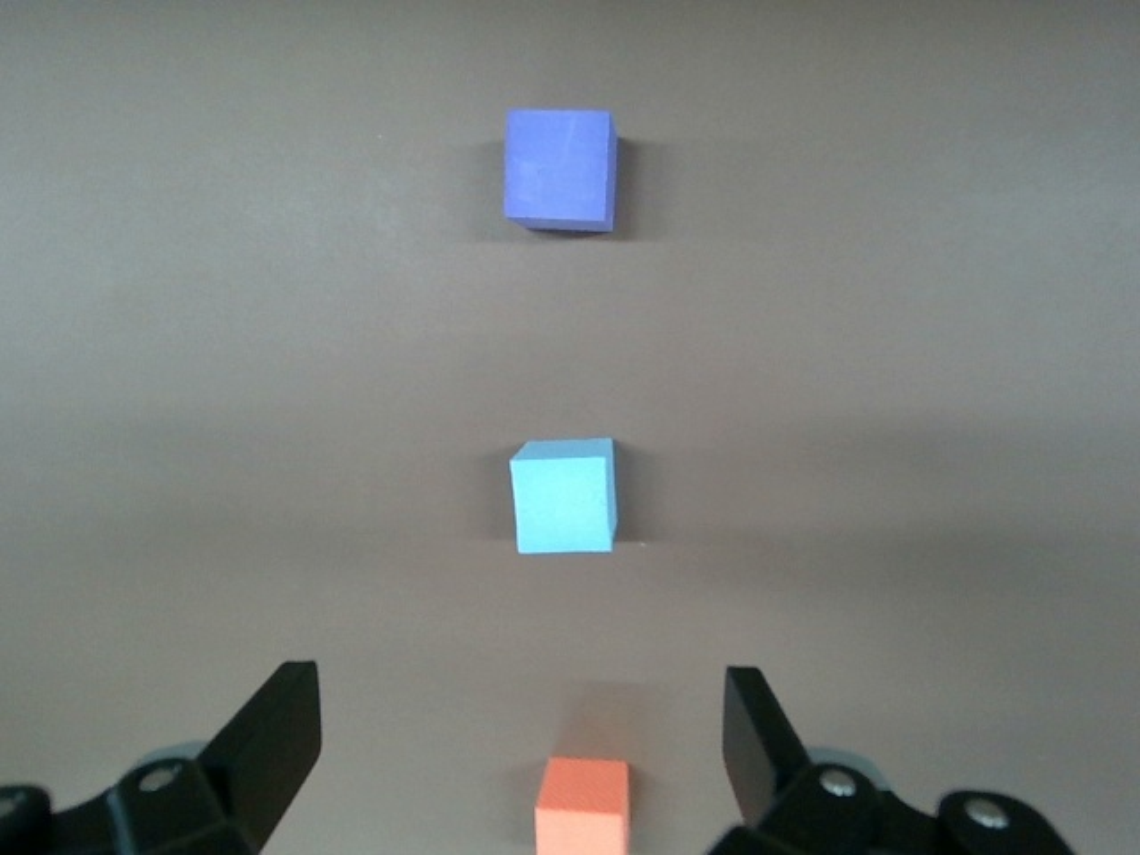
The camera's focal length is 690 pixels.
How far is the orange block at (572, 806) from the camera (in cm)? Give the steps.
Real size ≈ 6.3 cm
Endpoints: (537, 806), (627, 806)
Apparent size = 627 − 537 = 90 px
Distance = focal length × real size / apparent size = 690 × 6.3 / 90 = 48.3 cm
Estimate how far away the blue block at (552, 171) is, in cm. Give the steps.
Real size ≈ 6.3 cm
Endpoints: (506, 171), (615, 171)
Apparent size = 615 − 506 = 109 px
Distance = focal length × real size / apparent size = 690 × 6.3 / 109 = 39.9 cm
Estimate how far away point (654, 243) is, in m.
0.451
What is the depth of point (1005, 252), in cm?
42.6
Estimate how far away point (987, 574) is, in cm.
46.3
